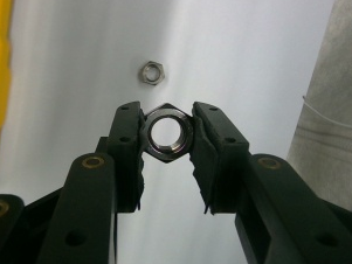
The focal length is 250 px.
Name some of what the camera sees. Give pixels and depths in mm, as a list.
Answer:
- nut (168, 133): 253 mm

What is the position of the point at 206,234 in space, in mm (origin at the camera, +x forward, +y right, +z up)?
(269, 31, -108)

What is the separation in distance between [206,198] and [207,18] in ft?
0.652

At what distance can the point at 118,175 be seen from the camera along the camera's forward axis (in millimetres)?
84

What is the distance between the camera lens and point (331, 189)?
267 mm

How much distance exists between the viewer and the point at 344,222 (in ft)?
0.238

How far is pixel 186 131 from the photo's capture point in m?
0.109

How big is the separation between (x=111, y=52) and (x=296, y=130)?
0.665 ft

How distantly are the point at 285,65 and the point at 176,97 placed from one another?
4.23 inches

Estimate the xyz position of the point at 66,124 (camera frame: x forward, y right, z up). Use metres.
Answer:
(0.245, -0.111, 0.008)

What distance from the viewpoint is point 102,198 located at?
60mm

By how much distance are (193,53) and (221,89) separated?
4.4 centimetres

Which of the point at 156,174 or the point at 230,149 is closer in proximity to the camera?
the point at 230,149

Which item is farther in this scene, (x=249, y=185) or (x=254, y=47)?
(x=254, y=47)

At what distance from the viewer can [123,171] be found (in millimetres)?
84

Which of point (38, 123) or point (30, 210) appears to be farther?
point (38, 123)

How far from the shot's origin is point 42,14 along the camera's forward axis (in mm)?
230

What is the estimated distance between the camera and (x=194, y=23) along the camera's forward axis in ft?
0.794
